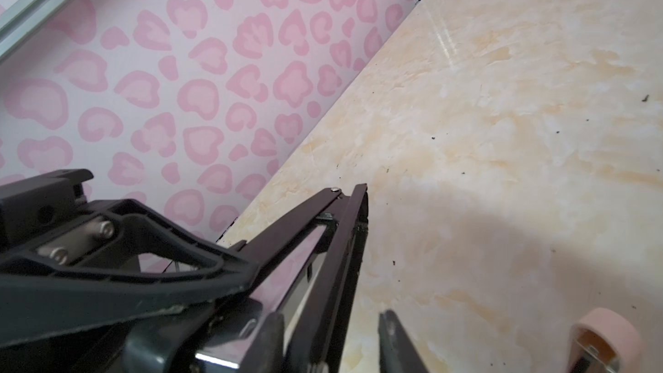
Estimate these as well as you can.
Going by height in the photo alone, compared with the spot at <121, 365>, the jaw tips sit higher.
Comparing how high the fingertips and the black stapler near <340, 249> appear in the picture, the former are lower.
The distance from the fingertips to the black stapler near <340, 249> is 5 cm.
